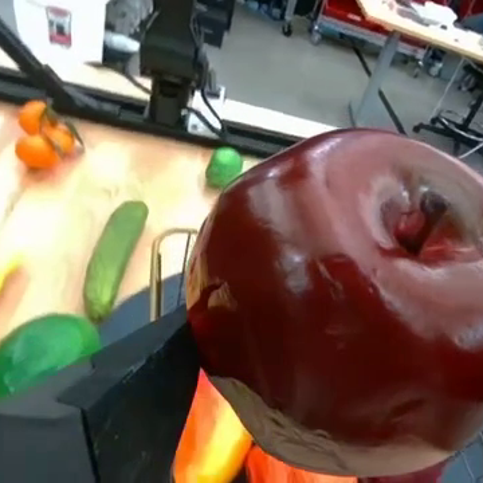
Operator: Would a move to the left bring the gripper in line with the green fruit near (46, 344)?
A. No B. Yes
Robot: B
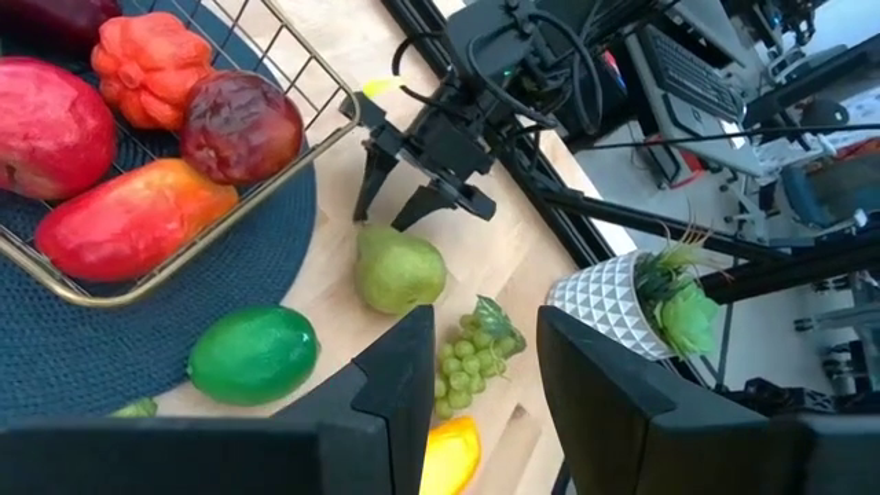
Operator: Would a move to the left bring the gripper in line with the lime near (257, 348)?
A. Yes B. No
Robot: A
